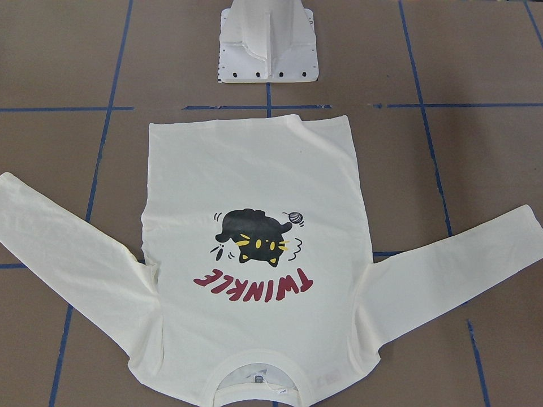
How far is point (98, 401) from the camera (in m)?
0.71
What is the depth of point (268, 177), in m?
0.92
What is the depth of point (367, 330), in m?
0.76
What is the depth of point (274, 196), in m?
0.89
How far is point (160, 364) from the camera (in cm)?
73.2
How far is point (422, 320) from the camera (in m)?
0.79
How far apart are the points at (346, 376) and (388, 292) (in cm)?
18.8
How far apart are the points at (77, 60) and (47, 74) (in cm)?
8.2
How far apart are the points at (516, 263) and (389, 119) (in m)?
0.45
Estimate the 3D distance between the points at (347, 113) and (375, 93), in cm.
9.9
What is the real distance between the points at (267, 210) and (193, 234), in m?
0.17
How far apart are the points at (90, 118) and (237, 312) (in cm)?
61.0
